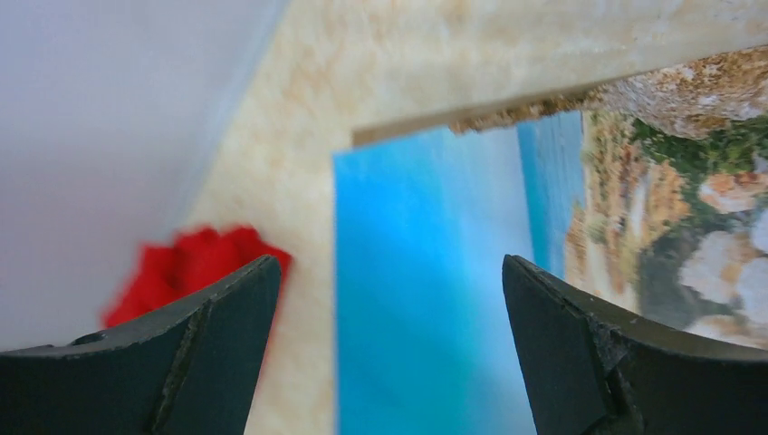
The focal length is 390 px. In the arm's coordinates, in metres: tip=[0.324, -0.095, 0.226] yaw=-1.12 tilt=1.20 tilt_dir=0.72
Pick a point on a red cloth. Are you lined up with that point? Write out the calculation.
Red cloth: pixel (158, 278)
Going straight down, the gripper lands at: (530, 294)
Error right in the image: about -0.360 m
Error up in the image: about 0.020 m
Image right, in the arm's axes = (cos(yaw), sin(yaw)) = (cos(-1.12), sin(-1.12)) = (0.436, -0.900)
Image up, in the arm's axes = (-sin(yaw), cos(yaw)) = (0.900, 0.436)
Move = error right * image right + error up * image up = -0.360 * (0.436, -0.900) + 0.020 * (0.900, 0.436) = (-0.139, 0.333) m
Target = tip + move = (0.324, -0.095) + (-0.139, 0.333) = (0.185, 0.238) m
Distance to move = sqrt((-0.139)^2 + 0.333^2) = 0.361 m
Lined up (within 0.02 m)? 0.361 >= 0.02, so no
